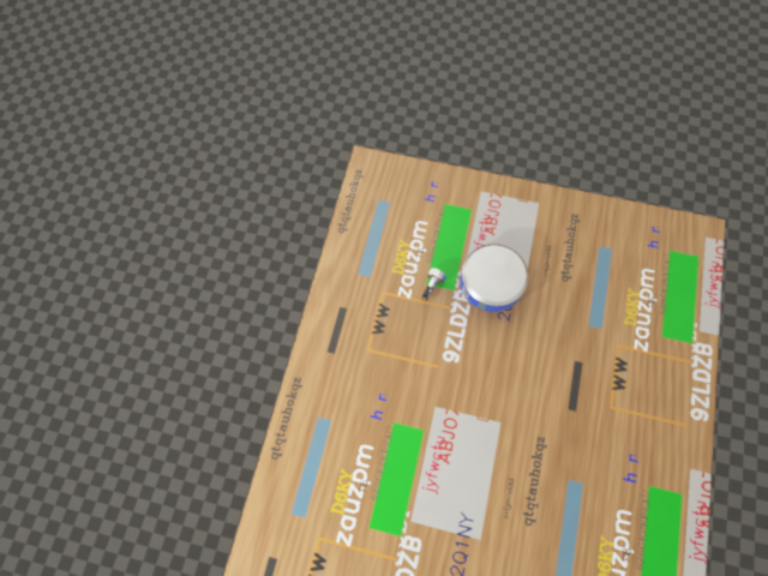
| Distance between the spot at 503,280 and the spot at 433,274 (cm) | 8.9 |
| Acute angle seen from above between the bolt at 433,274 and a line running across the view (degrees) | 62 |
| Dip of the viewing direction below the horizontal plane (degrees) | 71 |
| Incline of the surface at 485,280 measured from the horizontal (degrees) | 0 |
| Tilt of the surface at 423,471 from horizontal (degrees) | 0 |
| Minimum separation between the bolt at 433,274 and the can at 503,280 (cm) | 1.9 |
